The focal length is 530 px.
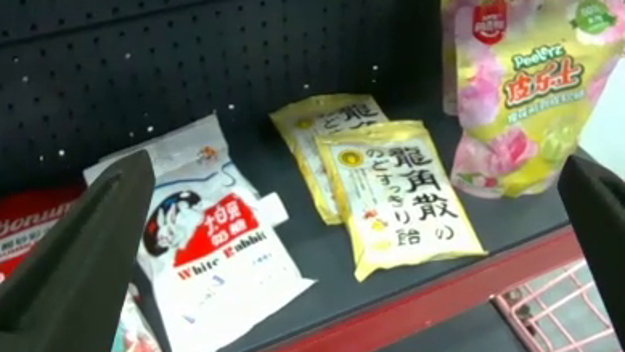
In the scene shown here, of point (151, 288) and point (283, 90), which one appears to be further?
point (283, 90)

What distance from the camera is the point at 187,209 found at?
19.24 inches

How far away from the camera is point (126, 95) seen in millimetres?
558

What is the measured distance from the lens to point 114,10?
1.654 ft

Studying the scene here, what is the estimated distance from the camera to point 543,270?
547 mm

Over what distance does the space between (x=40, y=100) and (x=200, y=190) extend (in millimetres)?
186

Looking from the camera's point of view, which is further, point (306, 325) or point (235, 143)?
point (235, 143)

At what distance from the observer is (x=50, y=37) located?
19.46 inches

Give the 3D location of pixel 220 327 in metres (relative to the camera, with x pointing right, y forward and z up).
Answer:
(-0.078, 0.445, -0.130)

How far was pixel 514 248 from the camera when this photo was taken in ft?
1.720

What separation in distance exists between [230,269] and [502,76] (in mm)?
304

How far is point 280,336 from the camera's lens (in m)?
0.454

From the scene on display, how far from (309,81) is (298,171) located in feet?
0.404

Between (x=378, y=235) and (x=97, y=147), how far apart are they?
1.064 ft

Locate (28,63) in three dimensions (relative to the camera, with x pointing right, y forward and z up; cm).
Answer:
(-26.7, 50.0, 10.5)

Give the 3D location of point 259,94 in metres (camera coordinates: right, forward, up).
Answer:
(-0.062, 0.625, 0.095)

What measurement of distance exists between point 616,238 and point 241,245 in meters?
0.396

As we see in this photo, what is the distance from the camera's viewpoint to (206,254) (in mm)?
466

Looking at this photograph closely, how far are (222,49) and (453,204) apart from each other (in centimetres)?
29.4

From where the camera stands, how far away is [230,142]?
0.619 m

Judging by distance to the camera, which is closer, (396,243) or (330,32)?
(396,243)
